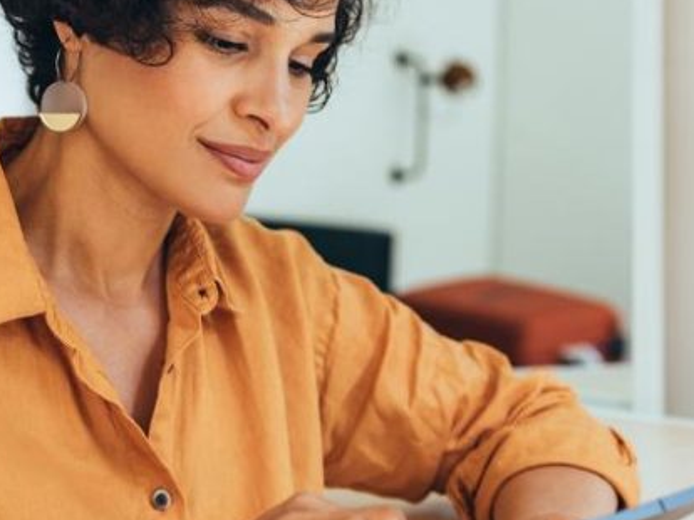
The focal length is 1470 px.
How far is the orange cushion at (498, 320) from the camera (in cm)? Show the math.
Edges: (399, 296), (622, 345)
Physical size ≈ 34.8 cm
Apparent size = sqrt((622 - 399)^2 + (345 - 296)^2) = 228 px
Depth = focal length * physical size / apparent size = 1470 * 34.8 / 228 = 224.4 cm
